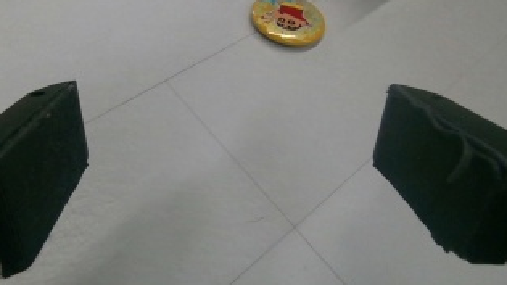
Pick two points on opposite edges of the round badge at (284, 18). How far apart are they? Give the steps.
Physical size ≈ 4.3 cm
Endpoints: (251, 14), (324, 24)
Apparent size = √((324 − 251)² + (24 − 14)²) = 74 px
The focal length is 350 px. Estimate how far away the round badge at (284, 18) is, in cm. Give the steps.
Depth = focal length × physical size / apparent size = 350 × 4.3 / 74 = 20.3 cm
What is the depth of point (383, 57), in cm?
20.0
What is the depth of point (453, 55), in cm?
20.7
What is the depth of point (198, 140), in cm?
16.1
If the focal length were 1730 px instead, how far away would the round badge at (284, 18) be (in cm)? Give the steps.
Depth = focal length × physical size / apparent size = 1730 × 4.3 / 74 = 100.5 cm
